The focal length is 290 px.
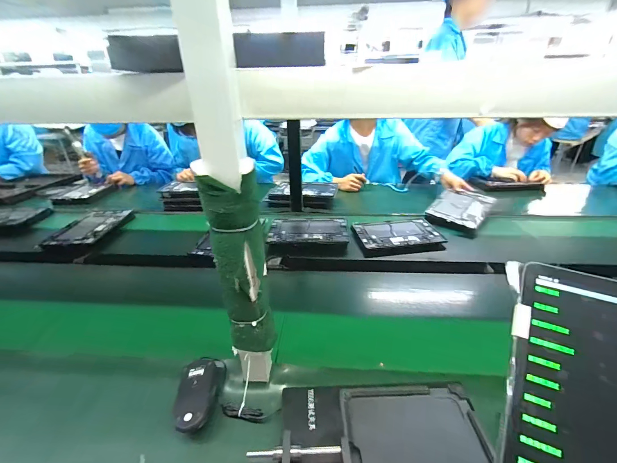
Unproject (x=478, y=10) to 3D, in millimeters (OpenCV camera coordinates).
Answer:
(993, -1291, 1678)

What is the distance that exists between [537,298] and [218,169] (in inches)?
12.40

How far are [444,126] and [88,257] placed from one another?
196.3cm

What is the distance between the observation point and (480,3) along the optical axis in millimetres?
1667

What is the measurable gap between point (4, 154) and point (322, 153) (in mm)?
1743

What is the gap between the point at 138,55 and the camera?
0.32 m

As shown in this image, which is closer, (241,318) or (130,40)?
(130,40)

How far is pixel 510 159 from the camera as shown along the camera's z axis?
141.8 cm

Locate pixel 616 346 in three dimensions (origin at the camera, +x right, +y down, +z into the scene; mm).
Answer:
(216, 80, 201)

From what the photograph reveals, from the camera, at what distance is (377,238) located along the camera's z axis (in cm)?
89.4

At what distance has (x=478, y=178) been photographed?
135.2 centimetres

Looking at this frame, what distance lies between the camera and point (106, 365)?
1.719 ft

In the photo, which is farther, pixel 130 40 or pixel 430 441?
pixel 430 441

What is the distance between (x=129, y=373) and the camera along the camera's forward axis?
52.4cm

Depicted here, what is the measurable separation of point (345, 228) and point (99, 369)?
70.1 centimetres

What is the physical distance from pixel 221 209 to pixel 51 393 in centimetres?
42.5

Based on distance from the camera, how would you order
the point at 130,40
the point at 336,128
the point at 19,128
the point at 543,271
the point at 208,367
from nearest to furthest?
the point at 543,271, the point at 130,40, the point at 208,367, the point at 336,128, the point at 19,128

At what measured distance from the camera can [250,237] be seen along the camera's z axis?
0.35m

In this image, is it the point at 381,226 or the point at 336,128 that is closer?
the point at 381,226

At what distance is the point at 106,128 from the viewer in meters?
1.54

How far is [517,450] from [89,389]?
0.58m

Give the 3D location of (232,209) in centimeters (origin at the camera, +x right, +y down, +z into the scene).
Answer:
(-8.5, -2.4, 31.8)

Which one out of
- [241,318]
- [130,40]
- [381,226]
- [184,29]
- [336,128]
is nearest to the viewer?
[184,29]
